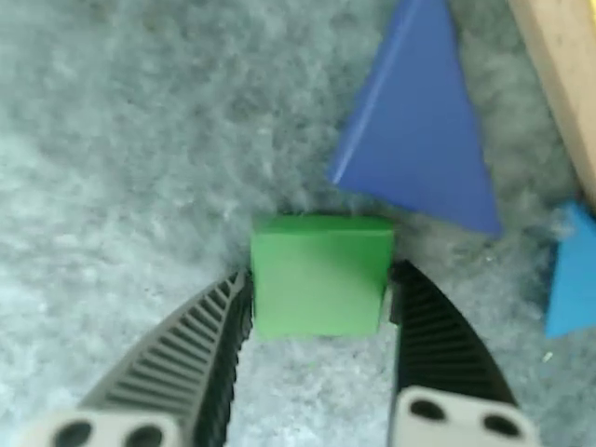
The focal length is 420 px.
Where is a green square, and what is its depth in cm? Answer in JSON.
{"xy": [320, 275], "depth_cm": 11.0}
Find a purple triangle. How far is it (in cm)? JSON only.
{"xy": [418, 141], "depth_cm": 9.5}
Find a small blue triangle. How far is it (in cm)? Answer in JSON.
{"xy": [570, 278], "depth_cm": 11.7}
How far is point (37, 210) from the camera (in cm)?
10.4
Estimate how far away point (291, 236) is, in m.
0.10
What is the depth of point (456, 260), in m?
0.12
